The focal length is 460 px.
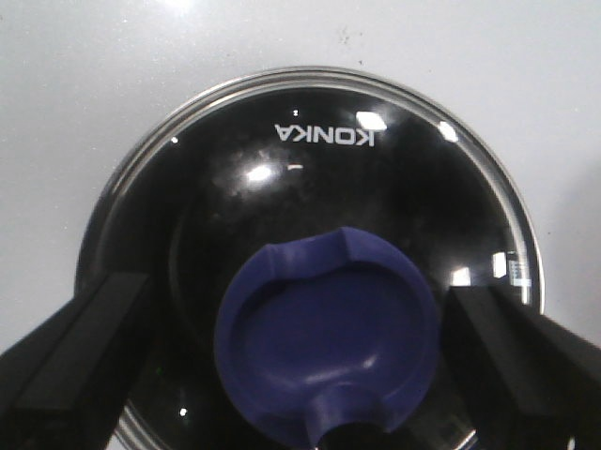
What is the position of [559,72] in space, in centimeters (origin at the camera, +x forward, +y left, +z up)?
(26.6, -14.7, 7.5)

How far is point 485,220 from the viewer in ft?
0.570

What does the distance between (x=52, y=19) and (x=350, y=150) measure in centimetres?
19.9

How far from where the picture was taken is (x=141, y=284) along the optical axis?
3.90 inches

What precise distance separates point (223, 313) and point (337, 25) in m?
0.192

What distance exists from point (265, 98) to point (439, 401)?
0.128 meters

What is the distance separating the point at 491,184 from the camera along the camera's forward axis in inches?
6.83

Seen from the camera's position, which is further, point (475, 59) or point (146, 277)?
point (475, 59)

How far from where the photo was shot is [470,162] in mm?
173

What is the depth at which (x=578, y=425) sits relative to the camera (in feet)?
0.232

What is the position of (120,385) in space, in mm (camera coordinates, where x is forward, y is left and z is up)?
(88, 34, -34)

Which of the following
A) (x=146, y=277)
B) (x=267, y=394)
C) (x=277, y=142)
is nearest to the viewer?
(x=146, y=277)

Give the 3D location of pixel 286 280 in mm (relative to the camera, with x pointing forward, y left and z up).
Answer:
(126, 4, -21)

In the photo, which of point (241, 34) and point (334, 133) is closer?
point (334, 133)

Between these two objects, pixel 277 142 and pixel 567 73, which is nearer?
pixel 277 142

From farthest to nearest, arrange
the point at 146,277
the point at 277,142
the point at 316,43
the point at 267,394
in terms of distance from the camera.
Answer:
the point at 316,43 → the point at 277,142 → the point at 267,394 → the point at 146,277

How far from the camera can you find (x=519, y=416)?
7.1cm

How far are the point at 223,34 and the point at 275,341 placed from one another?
19.2 cm

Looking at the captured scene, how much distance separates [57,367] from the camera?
0.246 ft

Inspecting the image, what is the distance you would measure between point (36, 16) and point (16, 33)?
14 mm

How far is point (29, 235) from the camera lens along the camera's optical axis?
0.258m

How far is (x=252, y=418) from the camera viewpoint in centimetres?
12.2
